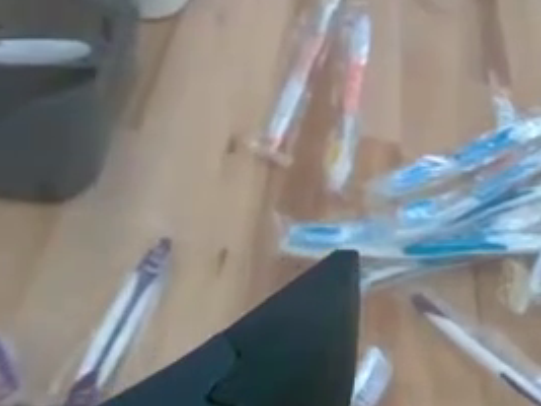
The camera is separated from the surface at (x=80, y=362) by 31 cm.
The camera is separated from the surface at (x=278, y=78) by 44 cm.
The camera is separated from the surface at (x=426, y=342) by 33 cm.
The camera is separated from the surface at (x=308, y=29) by 47 cm.
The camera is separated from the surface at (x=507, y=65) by 48 cm.
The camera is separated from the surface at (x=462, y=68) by 47 cm.
